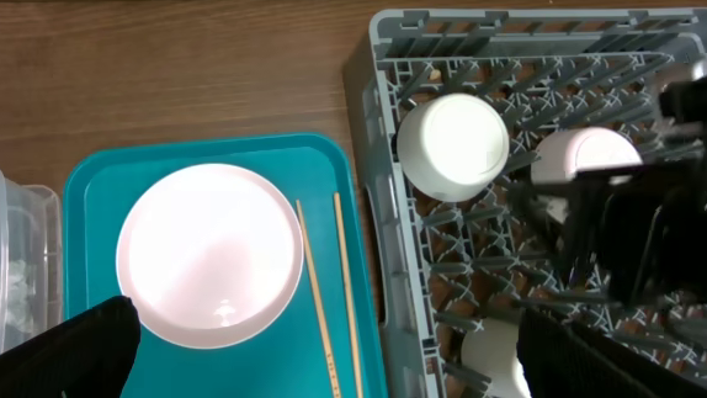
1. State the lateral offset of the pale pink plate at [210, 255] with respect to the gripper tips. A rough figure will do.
It's 13 cm to the left.
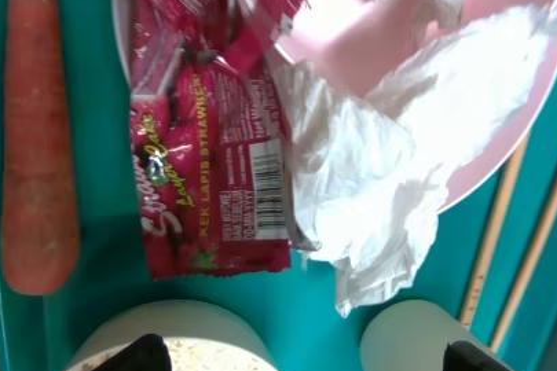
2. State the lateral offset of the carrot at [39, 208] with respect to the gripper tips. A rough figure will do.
It's 10 cm to the left.
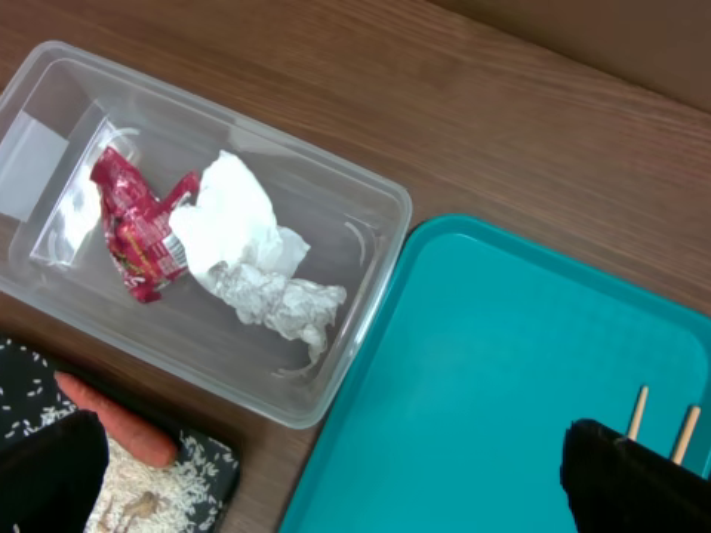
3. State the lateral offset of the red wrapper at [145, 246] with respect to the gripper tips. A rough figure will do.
It's 16 cm to the left.
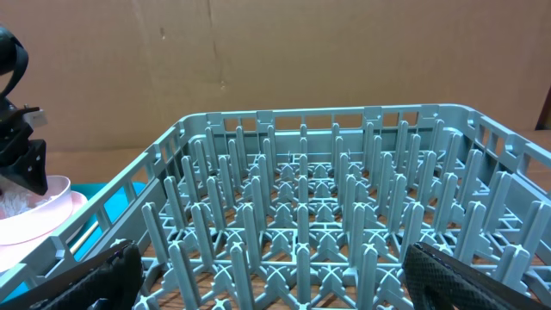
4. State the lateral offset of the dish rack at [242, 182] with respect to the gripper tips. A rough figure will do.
It's 5 cm to the left.
